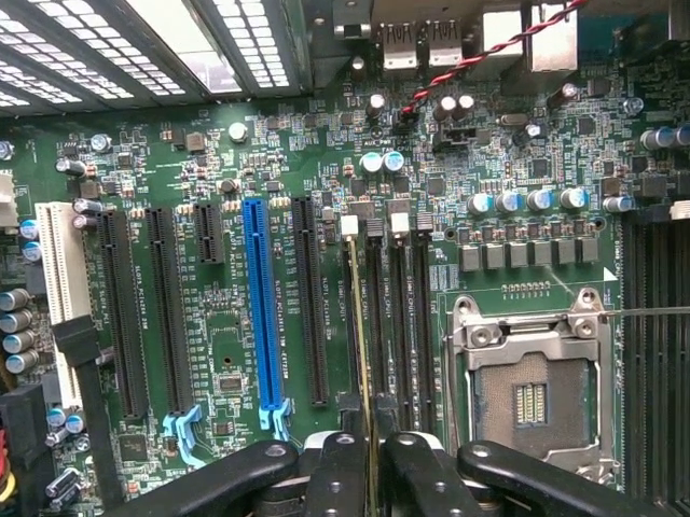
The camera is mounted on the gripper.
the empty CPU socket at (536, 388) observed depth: 0.191m
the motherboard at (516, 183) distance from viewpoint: 0.185m
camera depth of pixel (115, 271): 0.176m
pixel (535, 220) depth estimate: 0.186m
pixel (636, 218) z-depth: 0.178m
